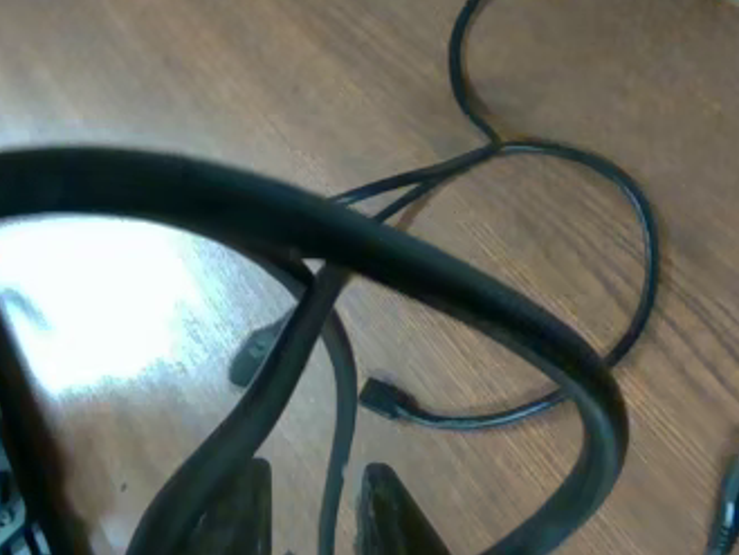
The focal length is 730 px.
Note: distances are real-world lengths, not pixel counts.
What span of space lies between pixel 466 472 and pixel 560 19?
24.8 cm

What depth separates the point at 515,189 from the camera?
0.388 meters

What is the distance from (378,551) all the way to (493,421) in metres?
0.294

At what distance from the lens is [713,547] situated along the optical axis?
1.024 feet

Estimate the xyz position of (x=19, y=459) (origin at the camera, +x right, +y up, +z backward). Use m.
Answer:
(-0.221, -0.115, -0.453)

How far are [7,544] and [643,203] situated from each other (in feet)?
1.338

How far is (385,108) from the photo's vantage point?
43.3 centimetres

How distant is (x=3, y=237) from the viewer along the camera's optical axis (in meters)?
0.541

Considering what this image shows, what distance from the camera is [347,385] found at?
0.387m

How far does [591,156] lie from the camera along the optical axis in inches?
14.75

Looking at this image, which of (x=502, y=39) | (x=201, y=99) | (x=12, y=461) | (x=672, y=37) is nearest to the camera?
(x=672, y=37)

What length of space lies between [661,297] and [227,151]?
0.276 metres

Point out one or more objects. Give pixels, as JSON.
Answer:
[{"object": "thick cable", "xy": [279, 221]}, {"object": "thin black cable", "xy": [344, 398]}]

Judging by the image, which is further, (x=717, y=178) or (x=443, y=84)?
(x=443, y=84)

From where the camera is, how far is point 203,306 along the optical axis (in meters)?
0.448

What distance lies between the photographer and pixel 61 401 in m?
0.473

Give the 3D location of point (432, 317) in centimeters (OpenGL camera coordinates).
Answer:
(3.2, -2.1, -38.7)

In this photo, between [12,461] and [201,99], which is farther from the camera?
[201,99]
